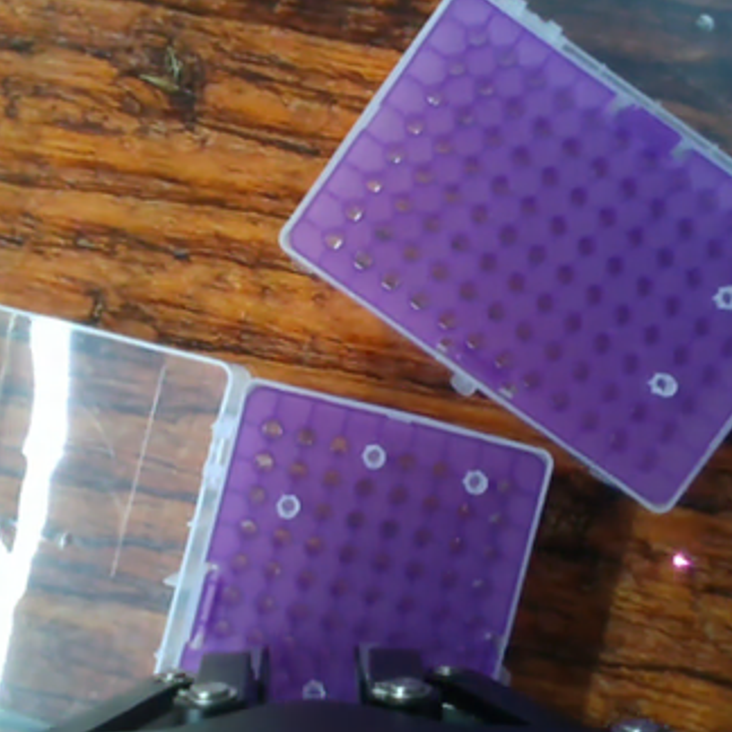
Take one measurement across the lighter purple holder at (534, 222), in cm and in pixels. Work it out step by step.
Physical size ≈ 8.5 cm
Edges: (459, 387), (663, 113)
Apparent size = √((663 − 459)² + (387 − 113)²) = 342 px
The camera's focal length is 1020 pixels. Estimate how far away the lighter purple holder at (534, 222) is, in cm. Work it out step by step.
Depth = focal length × physical size / apparent size = 1020 × 8.5 / 342 = 25.4 cm
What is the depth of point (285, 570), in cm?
26.1
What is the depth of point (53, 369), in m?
0.30
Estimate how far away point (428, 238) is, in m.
0.26
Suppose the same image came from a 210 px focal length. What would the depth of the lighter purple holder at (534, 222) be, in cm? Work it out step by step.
Depth = focal length × physical size / apparent size = 210 × 8.5 / 342 = 5.2 cm
